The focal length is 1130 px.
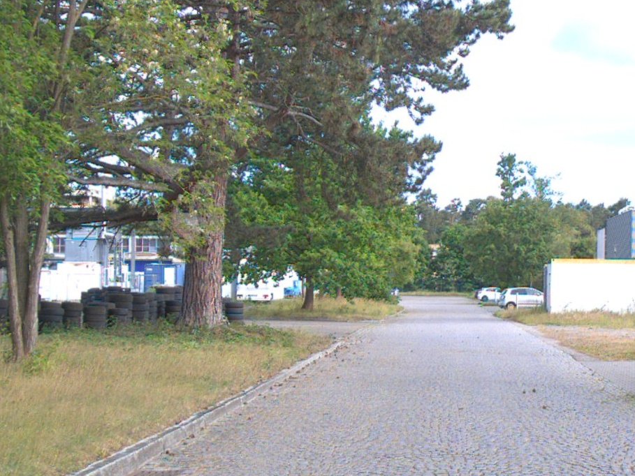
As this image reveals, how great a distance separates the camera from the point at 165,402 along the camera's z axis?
13774 mm

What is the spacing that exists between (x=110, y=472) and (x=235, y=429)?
3.86 metres

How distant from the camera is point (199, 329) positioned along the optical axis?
2785cm

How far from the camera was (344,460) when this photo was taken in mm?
10569

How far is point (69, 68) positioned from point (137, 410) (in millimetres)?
5426

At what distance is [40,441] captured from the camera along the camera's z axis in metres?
9.75

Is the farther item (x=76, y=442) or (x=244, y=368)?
(x=244, y=368)

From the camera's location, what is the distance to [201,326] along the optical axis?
91.5 ft

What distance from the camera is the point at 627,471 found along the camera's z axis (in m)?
9.88

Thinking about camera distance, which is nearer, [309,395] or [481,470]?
[481,470]

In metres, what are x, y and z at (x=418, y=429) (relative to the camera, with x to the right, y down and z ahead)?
(1.14, 2.07, 12.68)

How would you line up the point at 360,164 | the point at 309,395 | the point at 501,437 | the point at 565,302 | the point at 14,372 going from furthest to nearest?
the point at 565,302 > the point at 360,164 > the point at 309,395 > the point at 14,372 > the point at 501,437

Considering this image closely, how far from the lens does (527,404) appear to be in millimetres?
15515

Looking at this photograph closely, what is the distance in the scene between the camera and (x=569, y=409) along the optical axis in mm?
14979

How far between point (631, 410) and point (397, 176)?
61.6 feet

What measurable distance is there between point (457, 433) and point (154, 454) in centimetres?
333

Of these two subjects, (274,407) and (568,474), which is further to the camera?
(274,407)

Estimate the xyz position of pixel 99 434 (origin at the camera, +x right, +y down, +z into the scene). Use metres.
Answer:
(-2.07, 1.80, 11.00)

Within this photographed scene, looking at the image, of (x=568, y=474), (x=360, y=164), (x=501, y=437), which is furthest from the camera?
(x=360, y=164)

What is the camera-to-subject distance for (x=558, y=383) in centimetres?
1890

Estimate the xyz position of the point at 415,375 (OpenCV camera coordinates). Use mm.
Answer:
(1785, 2381, 20327)

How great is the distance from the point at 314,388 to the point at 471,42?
12.7m

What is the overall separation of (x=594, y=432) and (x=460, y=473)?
139 inches
